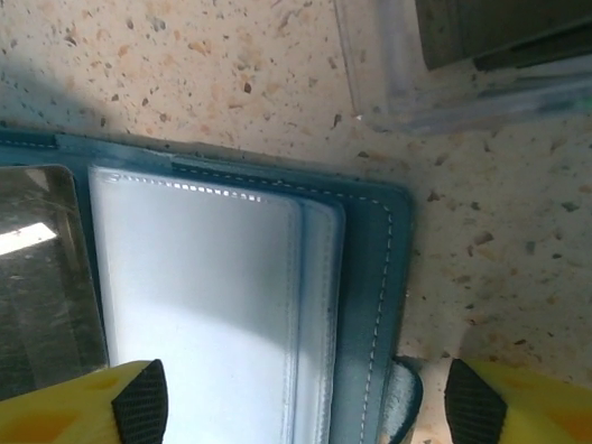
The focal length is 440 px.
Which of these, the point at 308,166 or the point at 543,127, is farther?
the point at 308,166

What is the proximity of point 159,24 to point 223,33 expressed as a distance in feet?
0.058

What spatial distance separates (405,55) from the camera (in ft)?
0.267

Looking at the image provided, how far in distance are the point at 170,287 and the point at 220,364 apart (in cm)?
2.4

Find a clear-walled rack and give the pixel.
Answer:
[378,82]

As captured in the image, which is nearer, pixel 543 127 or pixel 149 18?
pixel 543 127

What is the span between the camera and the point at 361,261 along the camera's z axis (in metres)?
0.093

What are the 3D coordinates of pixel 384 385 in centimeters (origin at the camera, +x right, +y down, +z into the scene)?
(2.0, 3.7, 9.9)

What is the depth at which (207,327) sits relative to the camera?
11.4 centimetres

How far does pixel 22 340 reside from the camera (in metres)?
0.120

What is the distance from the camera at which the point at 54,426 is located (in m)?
0.072

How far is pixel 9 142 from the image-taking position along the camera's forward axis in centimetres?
13.2

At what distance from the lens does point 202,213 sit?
10.4 cm

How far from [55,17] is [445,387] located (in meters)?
0.134

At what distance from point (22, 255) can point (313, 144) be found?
0.271ft

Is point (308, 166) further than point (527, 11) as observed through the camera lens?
Yes

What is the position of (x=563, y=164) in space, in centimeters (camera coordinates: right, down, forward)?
(4.7, -1.0, 7.6)

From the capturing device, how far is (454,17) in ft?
0.250
